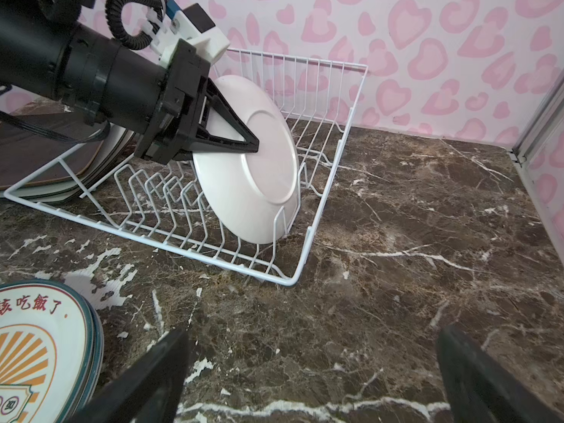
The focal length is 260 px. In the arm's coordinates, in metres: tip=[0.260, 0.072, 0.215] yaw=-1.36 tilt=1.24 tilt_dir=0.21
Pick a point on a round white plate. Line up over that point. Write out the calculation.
Round white plate: pixel (247, 182)
Going straight down, the gripper lands at: (310, 415)
Error right in the image ≈ -0.067 m
Error up in the image ≈ 0.171 m
Image right, in the arm's axes = (cos(yaw), sin(yaw)) = (cos(-1.36), sin(-1.36)) = (0.209, -0.978)
Image up, in the arm's axes = (-sin(yaw), cos(yaw)) = (0.978, 0.209)
Move = error right × image right + error up × image up = -0.067 × (0.209, -0.978) + 0.171 × (0.978, 0.209) = (0.153, 0.101) m
Goal = tip + move = (0.260, 0.072) + (0.153, 0.101) = (0.413, 0.173) m
Length of the move = √(0.153² + 0.101²) = 0.183 m
Lined up before moving (within 0.02 m)? 0.183 ≥ 0.02, so no
